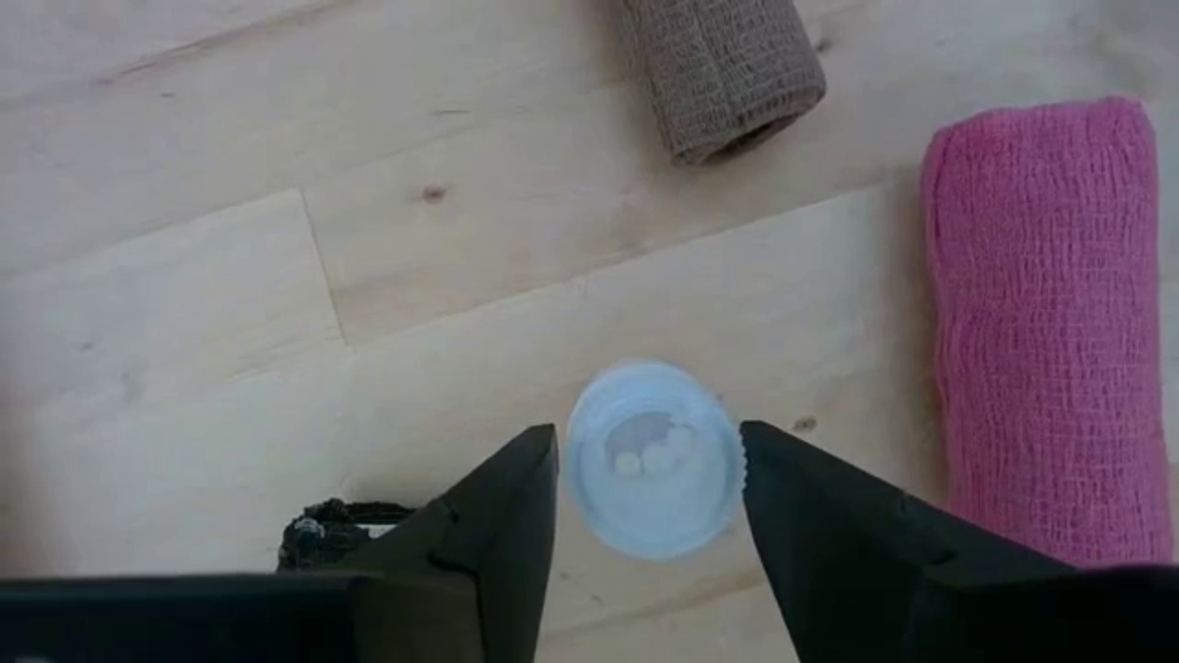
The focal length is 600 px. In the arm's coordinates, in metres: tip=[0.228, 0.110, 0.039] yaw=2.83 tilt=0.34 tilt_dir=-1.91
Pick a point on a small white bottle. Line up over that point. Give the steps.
Small white bottle: pixel (649, 457)
Spot straight below the gripper: (649, 442)
Offset right in the picture ≈ 0.000 m
Offset up in the picture ≈ -0.002 m
Picture right, in the arm's axes = (cos(yaw), sin(yaw)) = (cos(2.83), sin(2.83)) = (-0.952, 0.307)
Picture up, in the arm's axes = (-sin(yaw), cos(yaw)) = (-0.307, -0.952)
Move = offset right * picture right + offset up * picture up = 0.000 * (-0.952, 0.307) + (-0.002) * (-0.307, -0.952) = (0.001, 0.002) m
Target = tip + move = (0.228, 0.110) + (0.001, 0.002) = (0.229, 0.112) m
Length of the move = sqrt(0.001^2 + 0.002^2) = 0.002 m
Lined up before the move (within 0.02 m)? 0.002 < 0.02, so yes
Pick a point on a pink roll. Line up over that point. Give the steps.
Pink roll: pixel (1047, 315)
Spot straight below the gripper: (649, 442)
Offset right in the picture ≈ 0.085 m
Offset up in the picture ≈ 0.023 m
Picture right, in the arm's axes = (cos(yaw), sin(yaw)) = (cos(2.83), sin(2.83)) = (-0.952, 0.307)
Picture up, in the arm's axes = (-sin(yaw), cos(yaw)) = (-0.307, -0.952)
Move = offset right * picture right + offset up * picture up = 0.085 * (-0.952, 0.307) + 0.023 * (-0.307, -0.952) = (-0.088, 0.004) m
Target = tip + move = (0.228, 0.110) + (-0.088, 0.004) = (0.140, 0.114) m
Length of the move = sqrt((-0.088)^2 + 0.004^2) = 0.088 m
Lined up before the move (within 0.02 m)? 0.088 >= 0.02, so no
